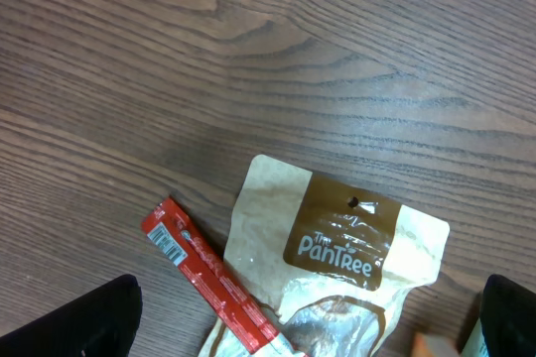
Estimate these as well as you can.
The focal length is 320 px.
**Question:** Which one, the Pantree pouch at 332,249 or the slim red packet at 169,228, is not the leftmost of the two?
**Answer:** the Pantree pouch

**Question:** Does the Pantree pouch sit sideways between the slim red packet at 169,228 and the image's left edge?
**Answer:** no

